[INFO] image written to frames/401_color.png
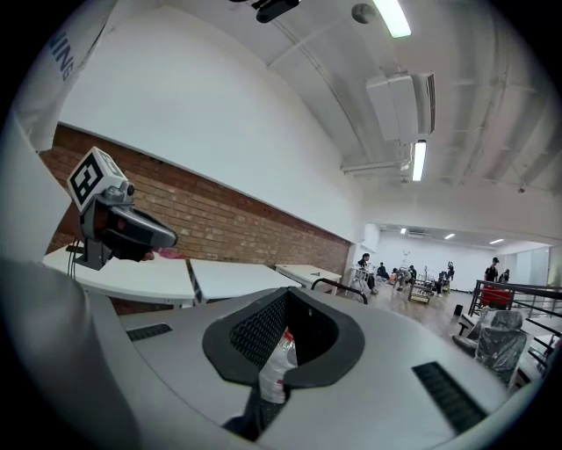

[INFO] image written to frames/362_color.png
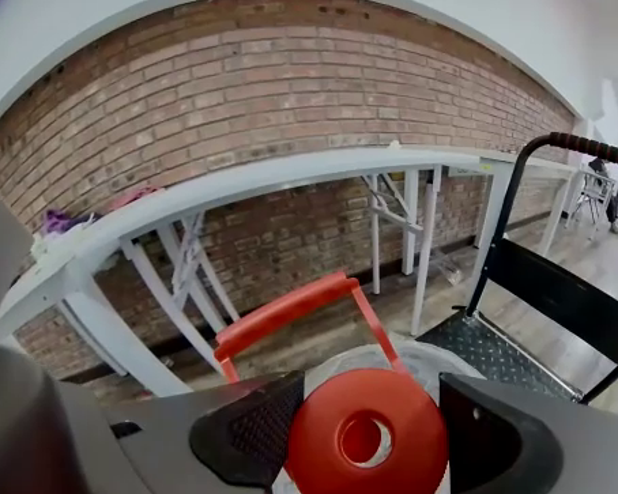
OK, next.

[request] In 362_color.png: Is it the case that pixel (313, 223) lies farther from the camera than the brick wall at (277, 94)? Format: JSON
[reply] {"answer": true}
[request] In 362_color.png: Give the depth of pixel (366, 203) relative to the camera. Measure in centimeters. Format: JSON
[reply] {"answer_cm": 100}
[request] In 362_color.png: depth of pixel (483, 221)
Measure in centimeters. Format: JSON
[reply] {"answer_cm": 118}
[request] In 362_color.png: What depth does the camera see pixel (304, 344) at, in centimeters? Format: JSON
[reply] {"answer_cm": 91}
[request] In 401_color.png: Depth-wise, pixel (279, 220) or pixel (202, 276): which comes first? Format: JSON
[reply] {"answer": "pixel (202, 276)"}
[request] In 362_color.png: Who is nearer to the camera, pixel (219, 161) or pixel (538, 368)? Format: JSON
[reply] {"answer": "pixel (538, 368)"}
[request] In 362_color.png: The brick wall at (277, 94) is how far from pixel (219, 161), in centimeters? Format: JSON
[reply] {"answer_cm": 33}
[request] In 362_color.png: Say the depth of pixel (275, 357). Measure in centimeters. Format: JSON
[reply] {"answer_cm": 88}
